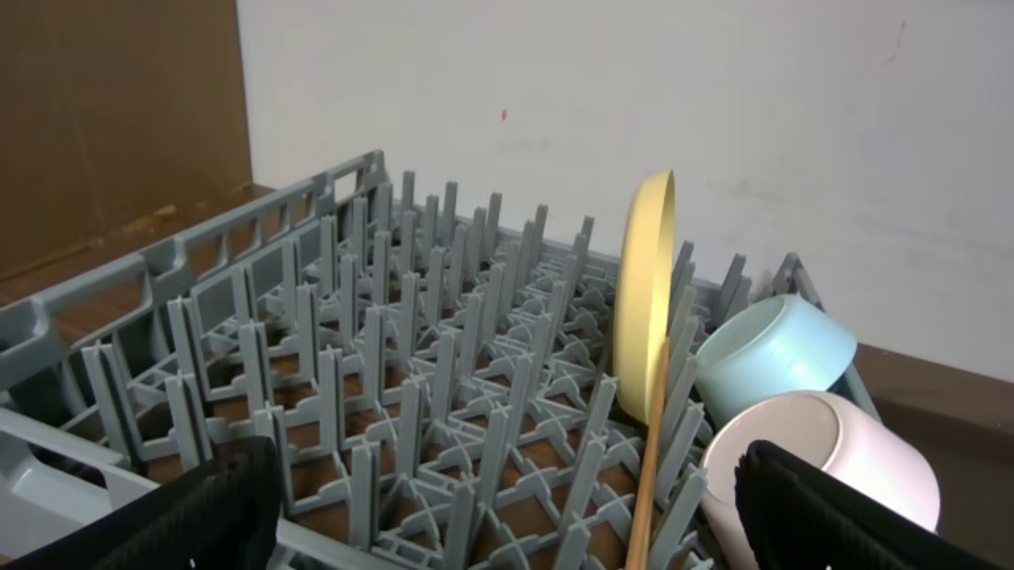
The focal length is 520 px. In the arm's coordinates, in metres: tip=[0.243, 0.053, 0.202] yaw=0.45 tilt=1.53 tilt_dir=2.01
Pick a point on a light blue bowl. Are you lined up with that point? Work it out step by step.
Light blue bowl: at (780, 350)
Where the gripper would land if lowered vertically: below the image
Error right in the image ≈ 0.197 m
Error up in the image ≈ 0.209 m
Image right, in the arm's axes = (cos(yaw), sin(yaw)) = (cos(0.45), sin(0.45)) = (0.900, 0.435)
Image up, in the arm's axes = (-sin(yaw), cos(yaw)) = (-0.435, 0.900)
Move = error right · image right + error up · image up = 0.197 · (0.900, 0.435) + 0.209 · (-0.435, 0.900) = (0.086, 0.274) m
Target = tip + move = (0.243, 0.053) + (0.086, 0.274) = (0.329, 0.327) m
Distance to move = √(0.086² + 0.274²) = 0.287 m
Lined up (within 0.02 m)? 0.287 ≥ 0.02, so no
